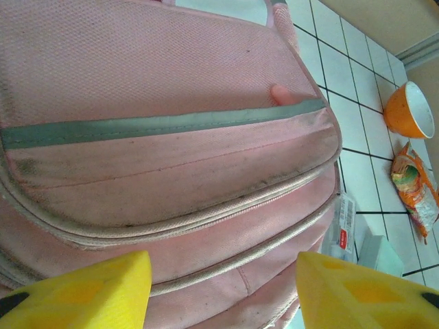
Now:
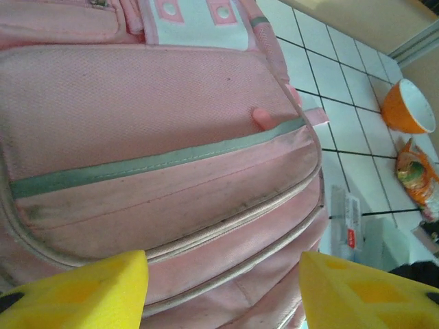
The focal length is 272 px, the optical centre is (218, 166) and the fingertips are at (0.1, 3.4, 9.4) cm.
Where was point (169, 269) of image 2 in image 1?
[176, 248]
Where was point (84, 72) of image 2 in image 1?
[94, 20]
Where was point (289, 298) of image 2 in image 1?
[287, 292]
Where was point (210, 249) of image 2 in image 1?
[222, 229]
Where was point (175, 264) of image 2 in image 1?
[184, 243]
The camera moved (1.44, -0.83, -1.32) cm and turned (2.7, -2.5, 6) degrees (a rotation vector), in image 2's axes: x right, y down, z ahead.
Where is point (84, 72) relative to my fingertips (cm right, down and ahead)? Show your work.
In image 1: (94, 20)
Lens distortion: small
Without the rotation = (94, 20) rotated by (-2.7, 2.5, -6) degrees = (97, 51)
Disparity in y = 51 - 72 = -21 px
Pixels from centre = 51 - 166 = -115 px
Depth = (focal length · move down - pixels from centre · move ahead) / disparity = (272 · (-0.83) - (-115) · (-1.32)) / (-21) = (-225.76 - 151.8) / (-21) = -377.56 / (-21) = 18.0 cm
Right of the camera = (x - centre x) · depth / focal length = (84 - 218) · 18.0 / 272 = -8.9 cm
Down from the camera = (y - centre y) · depth / focal length = (72 - 166) · 18.0 / 272 = -6.2 cm
Offset = (right, down, depth) - fingertips = (-8.9, -6.2, 18.0) - (0.1, 3.4, 9.4) = (-9.0, -9.6, 8.6) cm
Is that point where the fingertips would close? no
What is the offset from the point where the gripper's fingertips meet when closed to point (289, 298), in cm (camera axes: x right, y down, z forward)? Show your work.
In image 1: (287, 292)
Lens distortion: small
Without the rotation = (287, 292) rotated by (-2.7, 2.5, -6) degrees = (316, 301)
Disparity in x = 316 - 289 = 27 px
Pixels from centre = 316 - 218 = 98 px
Depth = (focal length · move right - pixels from centre · move ahead) / disparity = (272 · 1.44 - 98 · (-1.32)) / 27 = (391.68 - (-129.36)) / 27 = 521.04 / 27 = 19.3 cm
Right of the camera = (x - centre x) · depth / focal length = (289 - 218) · 19.3 / 272 = 5.0 cm
Down from the camera = (y - centre y) · depth / focal length = (298 - 166) · 19.3 / 272 = 9.4 cm
Offset = (right, down, depth) - fingertips = (5.0, 9.4, 19.3) - (0.1, 3.4, 9.4) = (4.9, 6.0, 9.9) cm
Is that point where the fingertips would close? no
